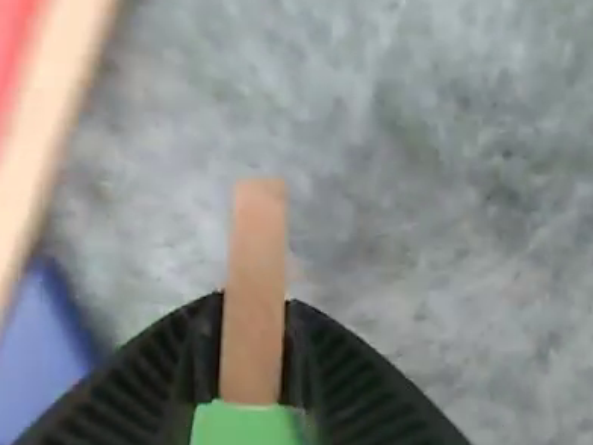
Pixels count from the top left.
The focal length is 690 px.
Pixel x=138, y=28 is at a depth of 12.1 centimeters.
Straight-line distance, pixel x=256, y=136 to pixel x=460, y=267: 5.1 centimeters.
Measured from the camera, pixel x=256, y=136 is 13.1 centimeters away.
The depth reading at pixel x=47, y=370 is 14.5 centimeters.
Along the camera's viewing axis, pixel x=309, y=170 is 13.4 centimeters out.
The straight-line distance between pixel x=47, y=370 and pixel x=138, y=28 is 7.4 centimeters.
